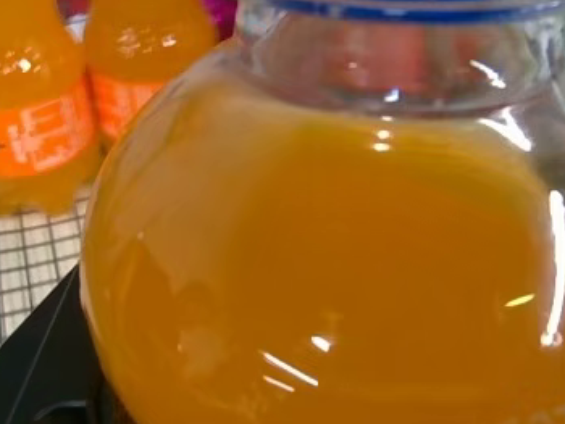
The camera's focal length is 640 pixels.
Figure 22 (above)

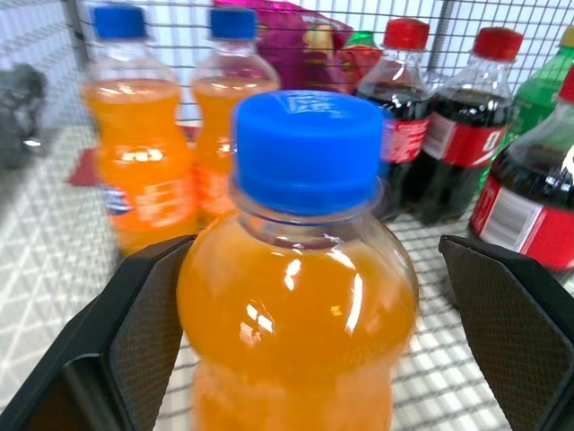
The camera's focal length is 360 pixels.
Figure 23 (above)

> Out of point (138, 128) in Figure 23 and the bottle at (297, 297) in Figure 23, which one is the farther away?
point (138, 128) in Figure 23
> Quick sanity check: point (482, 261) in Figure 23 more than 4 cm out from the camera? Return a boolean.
true
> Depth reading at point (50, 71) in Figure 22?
27.1 cm
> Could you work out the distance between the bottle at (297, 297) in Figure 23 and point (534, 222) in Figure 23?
16.4 cm
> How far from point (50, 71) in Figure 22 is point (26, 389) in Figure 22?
23.2 cm
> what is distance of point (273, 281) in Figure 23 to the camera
7.0 cm
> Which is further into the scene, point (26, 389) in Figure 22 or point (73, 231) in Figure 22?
point (73, 231) in Figure 22
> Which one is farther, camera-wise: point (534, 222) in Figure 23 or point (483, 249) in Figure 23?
point (534, 222) in Figure 23
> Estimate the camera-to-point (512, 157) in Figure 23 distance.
18.4 cm
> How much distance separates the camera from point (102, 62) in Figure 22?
28.2 cm
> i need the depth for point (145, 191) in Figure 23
22.7 cm
